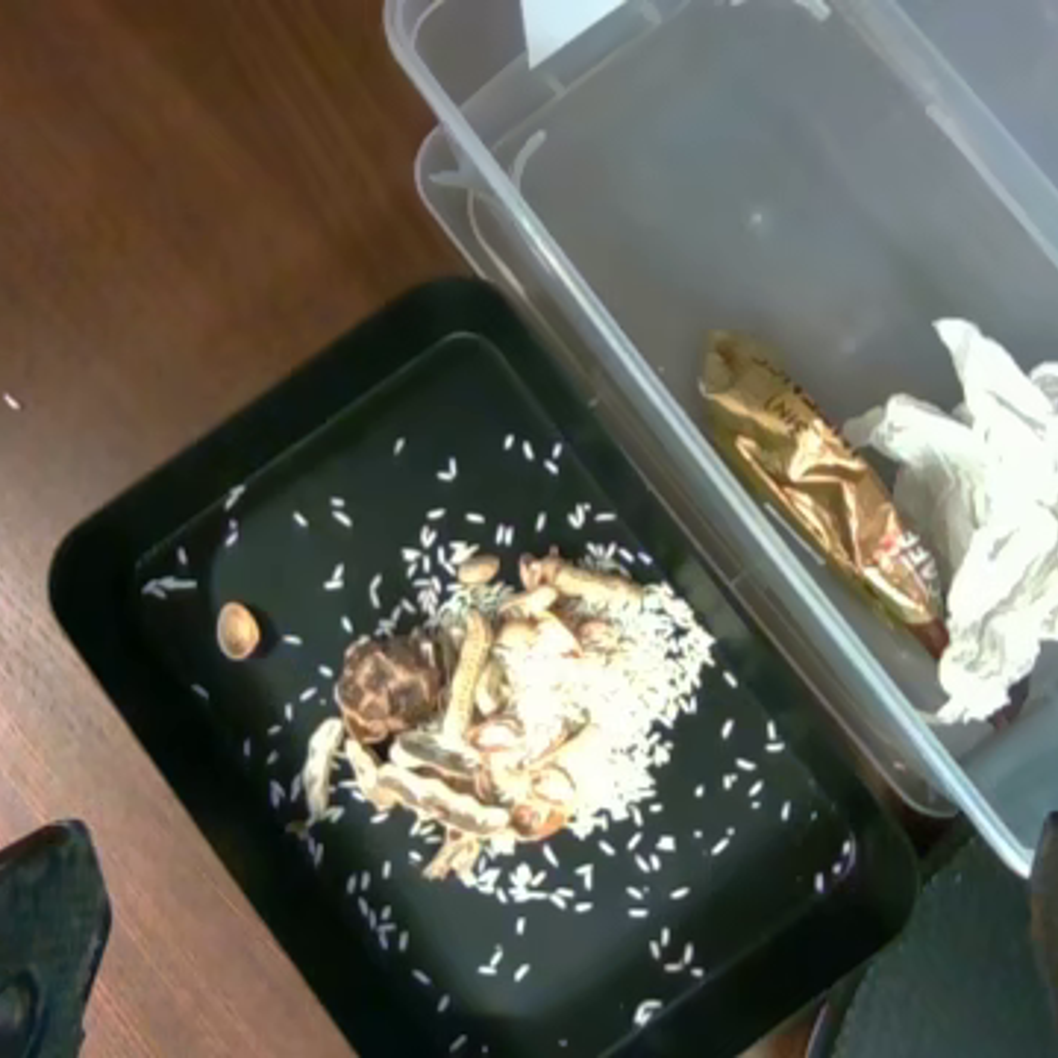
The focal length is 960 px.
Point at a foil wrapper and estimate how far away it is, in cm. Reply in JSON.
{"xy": [809, 486], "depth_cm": 33.2}
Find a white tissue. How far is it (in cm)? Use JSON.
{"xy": [1044, 501], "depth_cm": 31.3}
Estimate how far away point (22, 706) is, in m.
0.36
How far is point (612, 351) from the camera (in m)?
0.27
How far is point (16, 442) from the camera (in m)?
0.36
